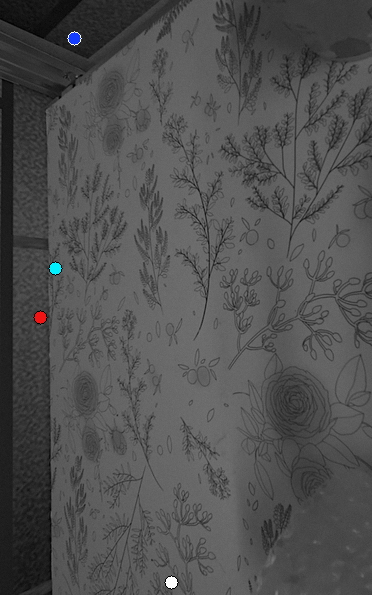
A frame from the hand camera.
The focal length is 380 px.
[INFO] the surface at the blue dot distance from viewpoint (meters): 0.428
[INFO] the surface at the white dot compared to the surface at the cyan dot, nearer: surface at the white dot
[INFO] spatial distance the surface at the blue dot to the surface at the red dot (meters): 0.310
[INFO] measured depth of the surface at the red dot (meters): 0.444
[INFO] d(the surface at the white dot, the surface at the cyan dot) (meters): 0.286
